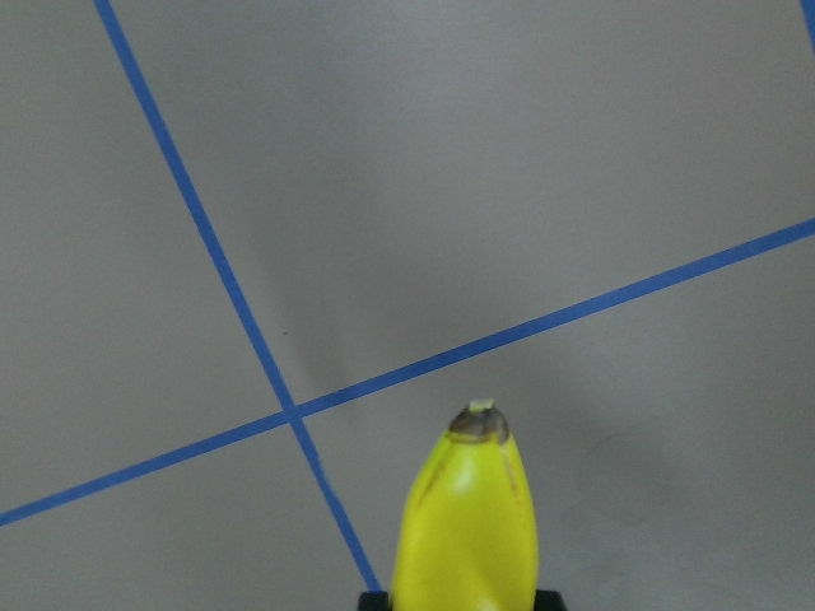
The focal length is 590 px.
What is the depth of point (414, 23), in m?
0.361
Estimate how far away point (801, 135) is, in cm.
35.6
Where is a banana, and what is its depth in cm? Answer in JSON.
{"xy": [467, 540], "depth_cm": 14.3}
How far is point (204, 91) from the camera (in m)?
0.381
